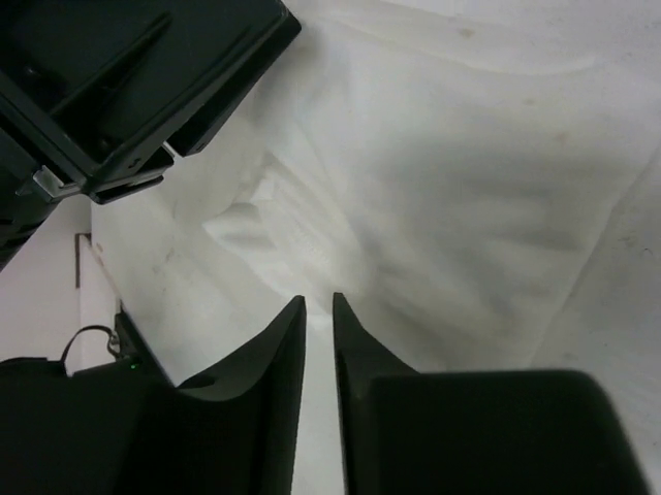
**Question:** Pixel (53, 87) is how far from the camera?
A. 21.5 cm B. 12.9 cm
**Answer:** B

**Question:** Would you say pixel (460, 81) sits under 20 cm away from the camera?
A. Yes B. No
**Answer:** A

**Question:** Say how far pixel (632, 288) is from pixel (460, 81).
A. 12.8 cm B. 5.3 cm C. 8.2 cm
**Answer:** C

